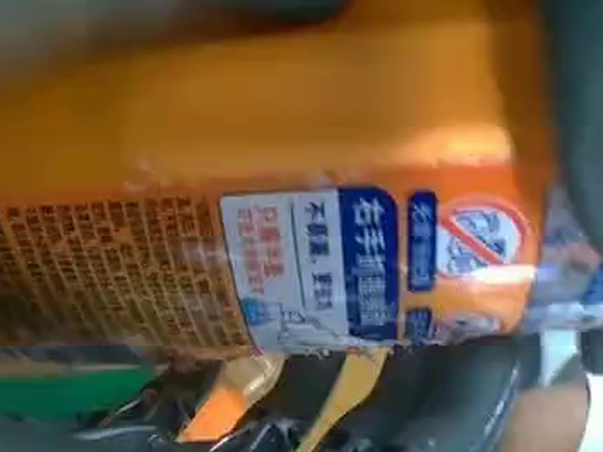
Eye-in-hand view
The picture puts the bottle at pixel (187, 172) at a depth of 10.6cm.
The camera is separated from the spot at (76, 148) by 10.8cm.
Measured from the camera, the spot at (552, 214) is 10.7cm away.
The camera sees the spot at (465, 149) at a depth of 10.2cm.
From the lens, the spot at (312, 201) is about 10.6cm away.
The spot at (226, 117) and the bottle at pixel (187, 172) sit about 0.9cm from each other.
The direct distance between the spot at (465, 149) and the spot at (76, 148) works out to 5.4cm.
